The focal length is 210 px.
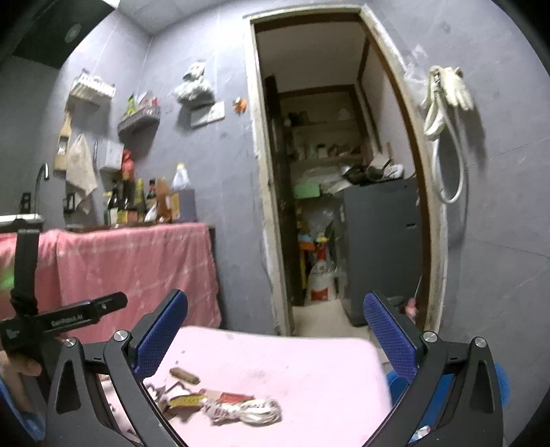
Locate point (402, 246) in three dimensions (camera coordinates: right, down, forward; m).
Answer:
(0.748, 0.098, 1.059)

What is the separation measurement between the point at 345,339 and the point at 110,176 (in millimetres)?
1186

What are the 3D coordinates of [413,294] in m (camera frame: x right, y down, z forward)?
(0.857, 0.396, 1.037)

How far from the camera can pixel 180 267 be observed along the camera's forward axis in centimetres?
59.0

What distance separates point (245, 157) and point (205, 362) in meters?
0.739

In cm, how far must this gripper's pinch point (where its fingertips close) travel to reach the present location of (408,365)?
9.1

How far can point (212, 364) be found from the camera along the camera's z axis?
0.314 meters

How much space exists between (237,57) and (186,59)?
0.349 meters

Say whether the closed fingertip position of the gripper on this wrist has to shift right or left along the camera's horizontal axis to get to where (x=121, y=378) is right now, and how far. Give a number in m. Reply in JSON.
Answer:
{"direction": "left", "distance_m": 0.048}

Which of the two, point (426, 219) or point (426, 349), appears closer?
point (426, 349)

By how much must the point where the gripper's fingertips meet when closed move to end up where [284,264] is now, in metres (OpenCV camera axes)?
(0.049, 0.113, 0.759)

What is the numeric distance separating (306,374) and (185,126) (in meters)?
1.050

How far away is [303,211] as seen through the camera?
2001 mm

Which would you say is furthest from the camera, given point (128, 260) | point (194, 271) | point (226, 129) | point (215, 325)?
point (226, 129)

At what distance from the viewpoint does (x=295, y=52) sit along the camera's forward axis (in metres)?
1.317

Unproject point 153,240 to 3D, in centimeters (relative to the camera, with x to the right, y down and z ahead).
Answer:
(-31.3, 3.0, 49.4)

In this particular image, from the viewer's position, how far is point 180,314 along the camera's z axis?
0.097 meters

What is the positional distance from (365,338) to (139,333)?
4.079 ft

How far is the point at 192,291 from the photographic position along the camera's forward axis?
2.055 feet

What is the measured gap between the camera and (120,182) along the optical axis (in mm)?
763

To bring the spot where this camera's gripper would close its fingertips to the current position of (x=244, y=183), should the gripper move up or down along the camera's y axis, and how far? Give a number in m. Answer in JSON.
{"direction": "up", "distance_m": 0.221}

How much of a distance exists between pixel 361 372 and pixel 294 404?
4.48 inches

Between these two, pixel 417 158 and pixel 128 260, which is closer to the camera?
pixel 128 260

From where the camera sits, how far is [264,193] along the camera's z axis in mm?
826

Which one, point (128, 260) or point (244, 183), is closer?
point (128, 260)

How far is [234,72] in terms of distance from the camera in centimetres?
80.8

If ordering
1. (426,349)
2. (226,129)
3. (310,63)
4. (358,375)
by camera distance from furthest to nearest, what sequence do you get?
(310,63), (226,129), (358,375), (426,349)
